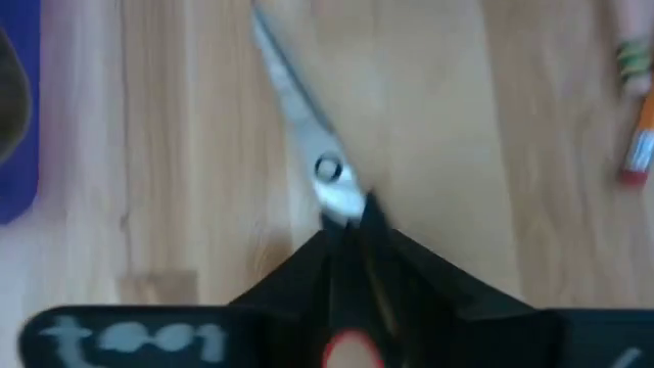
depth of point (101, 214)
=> 6.0 inches
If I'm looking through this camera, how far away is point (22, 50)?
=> 6.0 inches
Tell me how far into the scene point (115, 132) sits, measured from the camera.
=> 6.1 inches
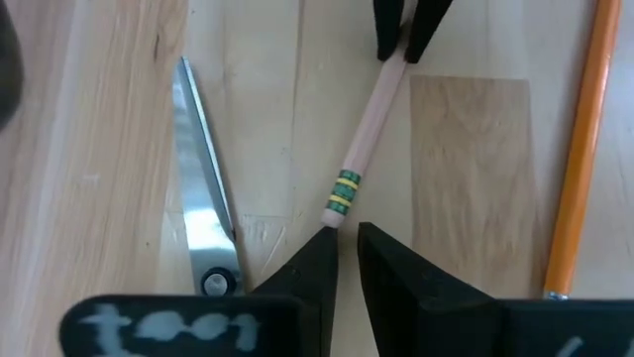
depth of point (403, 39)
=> 4.9 inches
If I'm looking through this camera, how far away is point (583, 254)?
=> 4.4 inches
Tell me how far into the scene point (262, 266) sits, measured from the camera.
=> 4.3 inches
